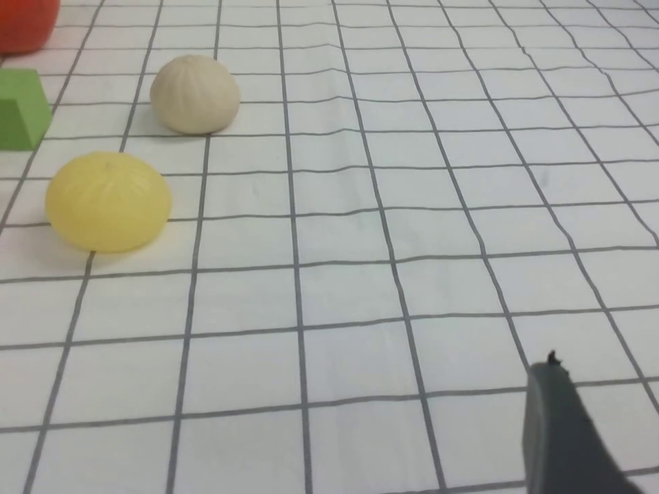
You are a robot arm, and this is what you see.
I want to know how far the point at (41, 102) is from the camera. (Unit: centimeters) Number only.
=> 38.0
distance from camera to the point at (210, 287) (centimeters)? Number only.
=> 29.3
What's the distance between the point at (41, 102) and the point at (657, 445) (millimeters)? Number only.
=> 366
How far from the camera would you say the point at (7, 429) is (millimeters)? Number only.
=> 238
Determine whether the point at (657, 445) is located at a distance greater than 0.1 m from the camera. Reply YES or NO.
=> YES.
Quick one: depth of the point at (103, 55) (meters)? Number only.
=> 0.463
